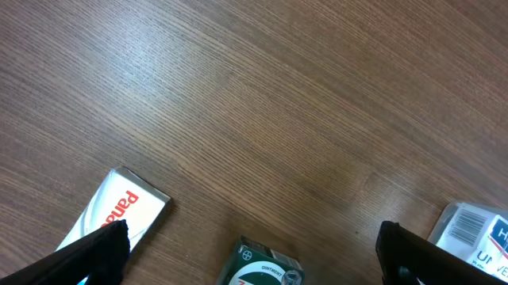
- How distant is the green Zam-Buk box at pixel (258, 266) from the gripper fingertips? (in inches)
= 5.3
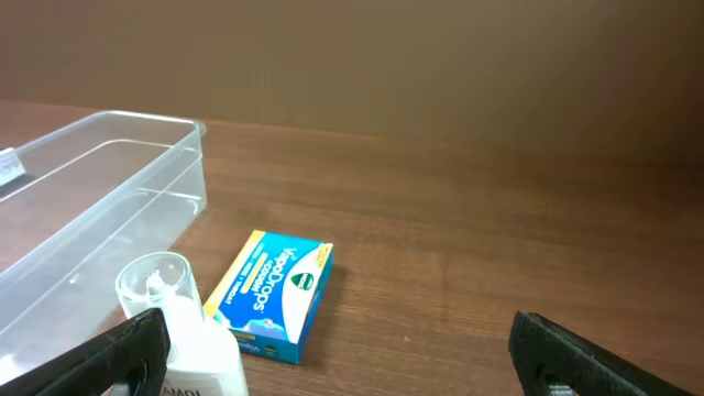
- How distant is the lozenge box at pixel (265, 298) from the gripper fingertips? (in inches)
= 8.0
